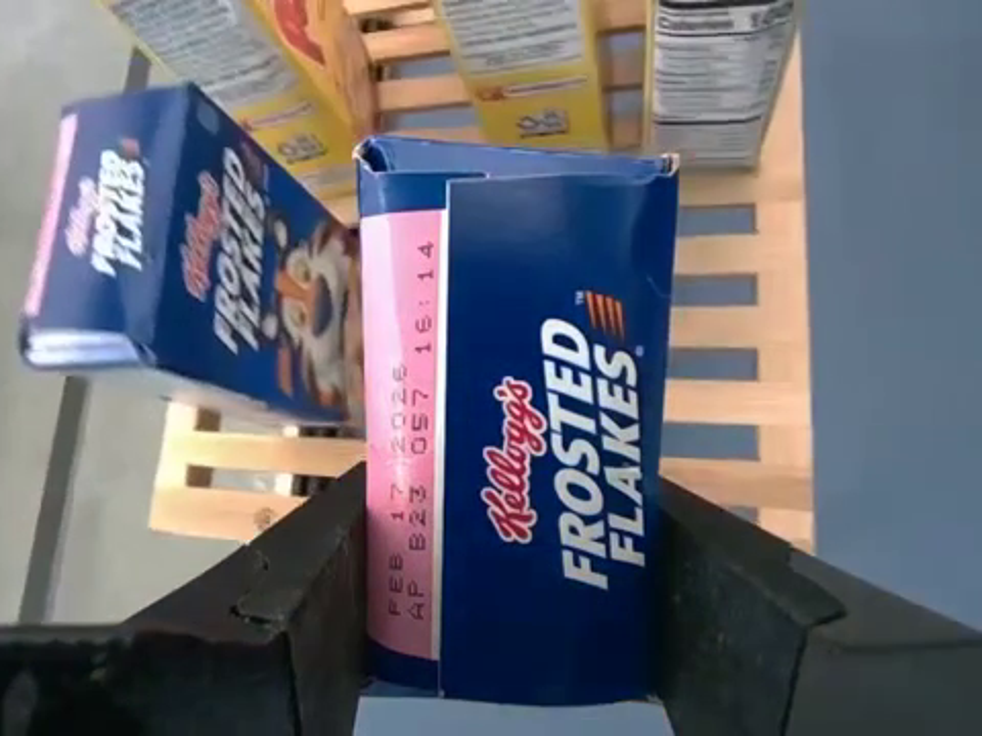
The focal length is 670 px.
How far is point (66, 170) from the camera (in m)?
0.159
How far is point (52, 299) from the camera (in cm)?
15.2
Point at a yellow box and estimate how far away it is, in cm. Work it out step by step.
Location: (522, 39)
Endpoints: (461, 75), (598, 75)
Span in pixels = 598 - 461 = 137 px
True span ≈ 4.1 cm
Depth = focal length × true span / span in pixels = 670 × 4.1 / 137 = 20.1 cm
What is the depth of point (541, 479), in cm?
8.1
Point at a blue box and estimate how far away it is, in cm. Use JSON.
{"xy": [195, 299], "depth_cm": 16.2}
